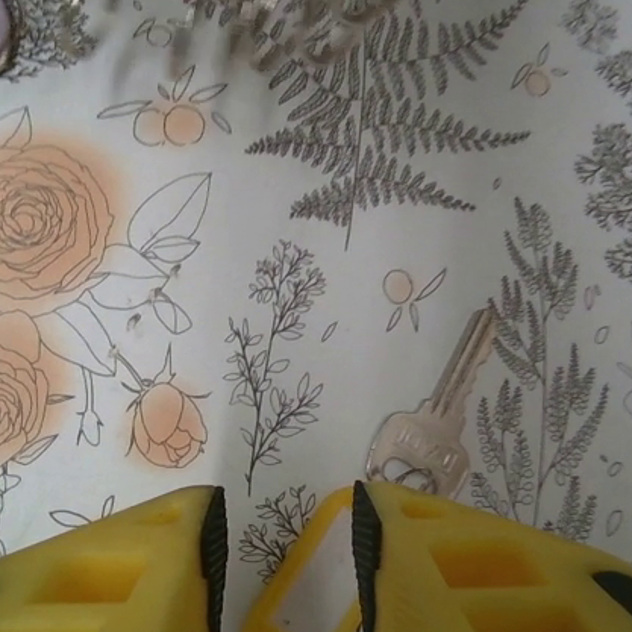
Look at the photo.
Are the fingers to the right of the brass-gold key at <431, 419>? True or false?
false
Advancing 30 millimeters: do the gripper fingertips stop short of the brass-gold key at <431, 419>? True or false?
true
